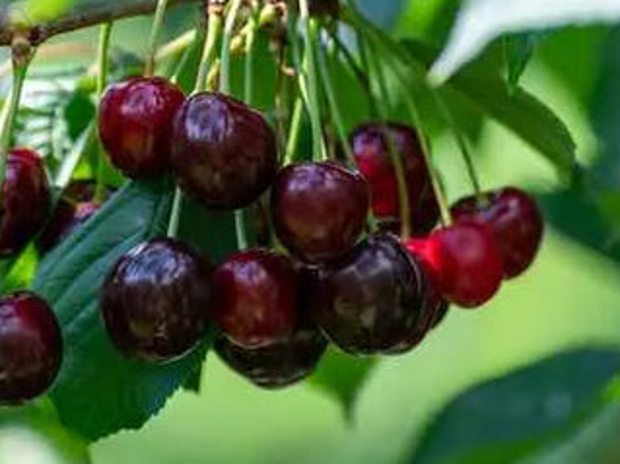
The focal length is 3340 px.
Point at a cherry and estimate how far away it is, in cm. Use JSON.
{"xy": [156, 299], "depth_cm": 61.1}
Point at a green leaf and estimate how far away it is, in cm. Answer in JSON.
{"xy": [76, 309], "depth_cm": 64.6}
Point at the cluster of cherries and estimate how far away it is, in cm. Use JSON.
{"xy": [247, 282], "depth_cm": 61.8}
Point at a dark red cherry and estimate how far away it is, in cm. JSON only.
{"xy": [4, 346], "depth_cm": 61.6}
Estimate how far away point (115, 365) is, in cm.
64.4
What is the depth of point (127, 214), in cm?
65.2
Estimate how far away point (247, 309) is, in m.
0.617
